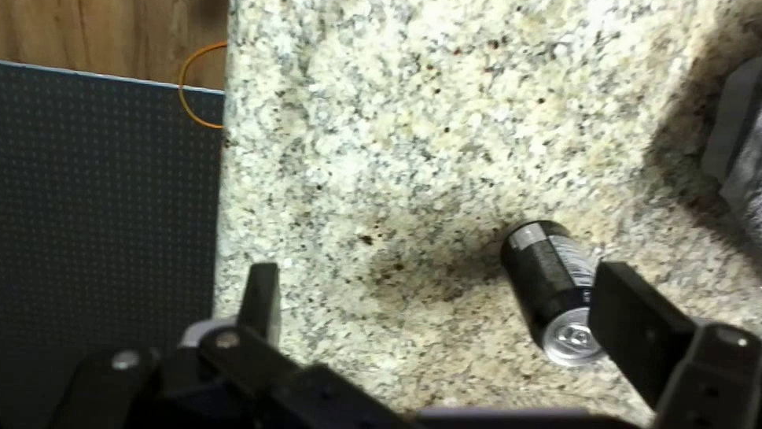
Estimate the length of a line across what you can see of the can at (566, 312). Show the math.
True span ≈ 12.3 cm
Edges: (530, 221), (587, 363)
Span in the image = √((587 − 530)² + (363 − 221)²) = 153 px
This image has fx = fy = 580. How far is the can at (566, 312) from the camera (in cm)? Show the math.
Depth = focal length × true span ÷ span in the image = 580 × 12.3 ÷ 153 = 46.6 cm
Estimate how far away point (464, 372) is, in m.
0.59
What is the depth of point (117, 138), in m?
1.32
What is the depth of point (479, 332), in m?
0.56
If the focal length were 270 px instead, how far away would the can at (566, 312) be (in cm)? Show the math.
Depth = focal length × true span ÷ span in the image = 270 × 12.3 ÷ 153 = 21.7 cm
